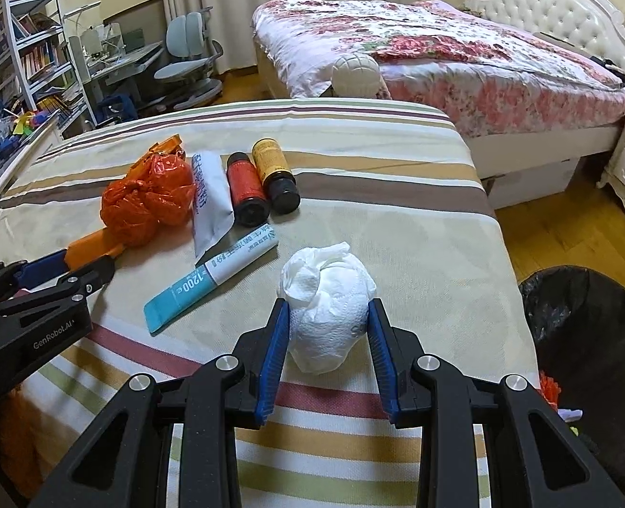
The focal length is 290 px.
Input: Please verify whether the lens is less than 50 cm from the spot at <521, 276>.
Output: No
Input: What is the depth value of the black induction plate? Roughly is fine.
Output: No black induction plate in view, so I can't say.
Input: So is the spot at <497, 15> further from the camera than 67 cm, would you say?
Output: Yes
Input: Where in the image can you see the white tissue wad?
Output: <328, 309>
